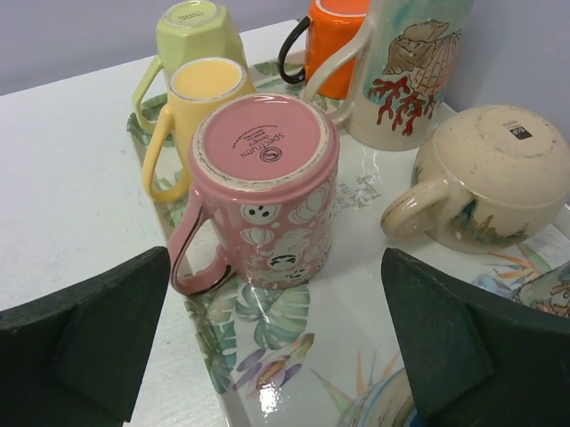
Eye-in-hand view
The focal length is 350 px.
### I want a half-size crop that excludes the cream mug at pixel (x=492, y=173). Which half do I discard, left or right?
right

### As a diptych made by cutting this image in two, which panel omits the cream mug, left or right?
left

